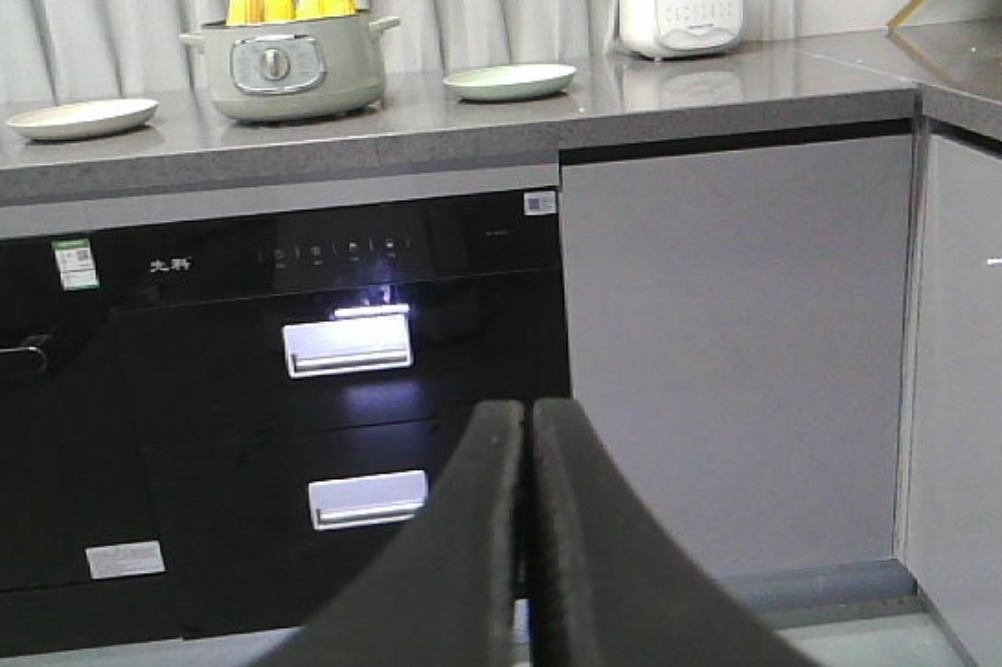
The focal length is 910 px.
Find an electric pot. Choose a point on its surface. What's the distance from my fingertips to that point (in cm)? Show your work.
Where the fingertips would meet: pixel (531, 470), depth ≈ 12.0 cm
Electric pot: pixel (311, 67), depth ≈ 120.7 cm
Ahead = object depth - fingertip depth = 120.7 - 12.0 = 108.7 cm
Right of the fingertips ≈ -28.9 cm
Down from the fingertips ≈ -26.3 cm
Straight-line distance = √(ahead² + right² + down²) = √(108.7² + (-28.9)² + (-26.3)²) = 115.5 cm
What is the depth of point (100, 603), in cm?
133.1
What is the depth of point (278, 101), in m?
1.215
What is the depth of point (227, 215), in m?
1.164
